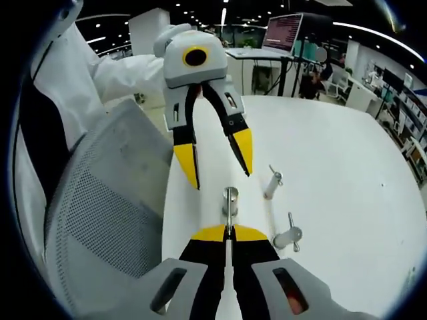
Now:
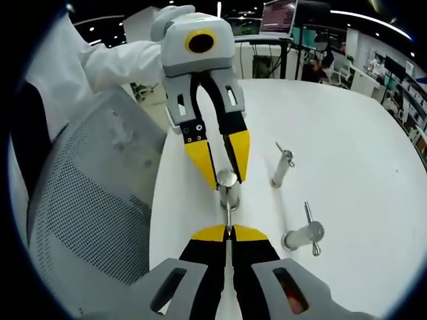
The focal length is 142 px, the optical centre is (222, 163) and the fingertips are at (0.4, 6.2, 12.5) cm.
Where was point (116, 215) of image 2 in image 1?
[129, 218]
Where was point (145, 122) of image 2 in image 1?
[154, 135]
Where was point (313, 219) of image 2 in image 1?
[294, 225]
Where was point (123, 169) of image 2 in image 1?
[135, 177]
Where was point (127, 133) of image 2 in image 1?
[138, 144]
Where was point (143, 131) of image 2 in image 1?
[153, 142]
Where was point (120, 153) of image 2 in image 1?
[132, 162]
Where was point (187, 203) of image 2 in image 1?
[194, 210]
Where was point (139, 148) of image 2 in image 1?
[148, 157]
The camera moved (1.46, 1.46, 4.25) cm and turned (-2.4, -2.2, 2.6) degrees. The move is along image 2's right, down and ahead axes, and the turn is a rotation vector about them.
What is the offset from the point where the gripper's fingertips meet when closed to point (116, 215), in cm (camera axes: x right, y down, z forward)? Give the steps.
Same point in image 1: (129, 218)
Lens distortion: too large to triangulate
Depth by eye ~ 16.4 cm
Right of the camera ~ -16.6 cm
Down from the camera ~ 8.3 cm
From the fingertips = (right, down, depth) - fingertips = (-16.6, 8.3, 16.4) - (0.4, 6.2, 12.5) = (-17.0, 2.1, 3.9) cm
Between the fingers? no
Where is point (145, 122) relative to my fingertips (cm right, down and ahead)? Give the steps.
Same point in image 1: (154, 135)
Lens distortion: too large to triangulate
Depth by eye ~ 25.2 cm
Right of the camera ~ -15.9 cm
Down from the camera ~ -8.4 cm
From the fingertips = (right, down, depth) - fingertips = (-15.9, -8.4, 25.2) - (0.4, 6.2, 12.5) = (-16.3, -14.6, 12.7) cm
Between the fingers? no
